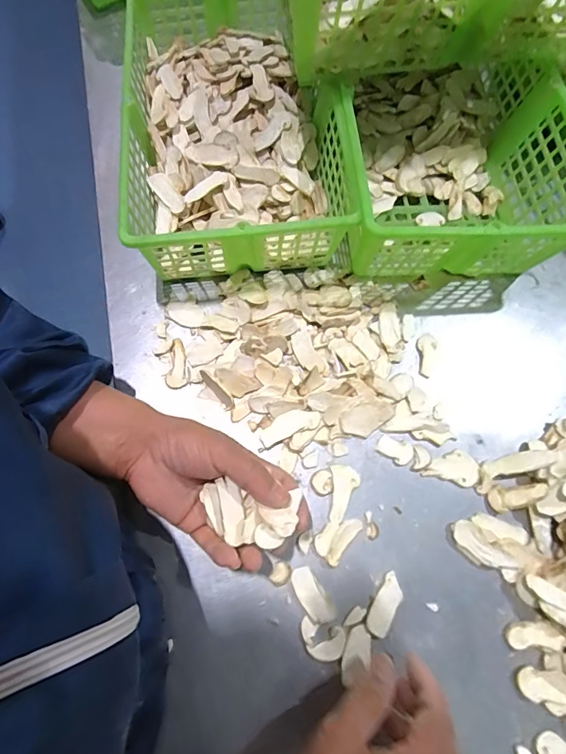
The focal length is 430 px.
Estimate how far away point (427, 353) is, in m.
0.41
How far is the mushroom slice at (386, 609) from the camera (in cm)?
34.2
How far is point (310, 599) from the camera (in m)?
0.34
